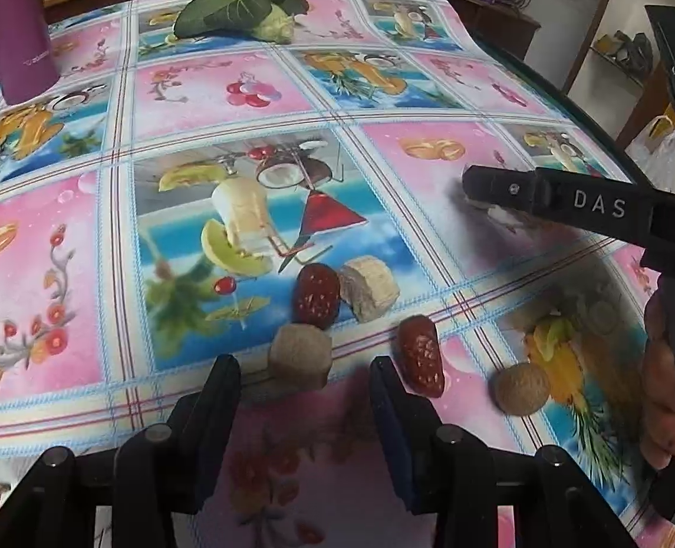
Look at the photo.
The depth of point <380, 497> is 104 mm.
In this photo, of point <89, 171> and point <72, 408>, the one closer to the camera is point <72, 408>.
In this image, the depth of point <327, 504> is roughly 100 mm.
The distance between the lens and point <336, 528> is 96 mm.
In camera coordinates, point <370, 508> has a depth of 101 mm.
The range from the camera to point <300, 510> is 97 mm.
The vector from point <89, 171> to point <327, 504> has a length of 199 mm.
